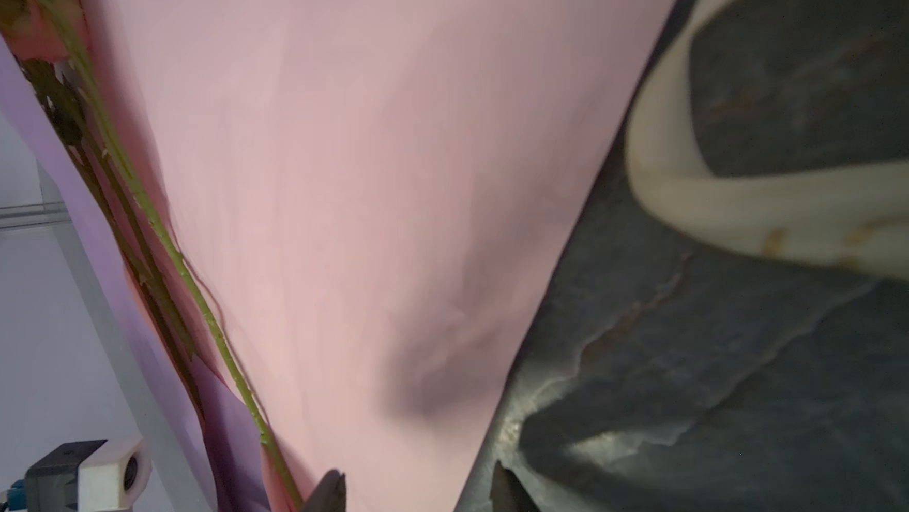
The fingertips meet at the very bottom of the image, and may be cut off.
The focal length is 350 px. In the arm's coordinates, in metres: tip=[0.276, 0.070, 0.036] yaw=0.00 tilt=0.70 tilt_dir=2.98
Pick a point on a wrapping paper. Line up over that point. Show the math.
Wrapping paper: pixel (366, 143)
Going straight down, the gripper lands at: (463, 435)
Error right in the picture ≈ -0.030 m
Error up in the picture ≈ 0.081 m
Picture right, in the arm's axes = (cos(yaw), sin(yaw)) = (cos(0.00), sin(0.00)) = (1.000, 0.000)
Picture up, in the arm's axes = (-sin(yaw), cos(yaw)) = (0.000, 1.000)
Move = error right · picture right + error up · picture up = -0.030 · (1.000, 0.000) + 0.081 · (0.000, 1.000) = (-0.030, 0.081) m
Target = tip + move = (0.276, 0.070) + (-0.030, 0.081) = (0.246, 0.151) m
Length of the move = √((-0.030)² + 0.081²) = 0.086 m
Lined up before moving (within 0.02 m)? 0.086 ≥ 0.02, so no
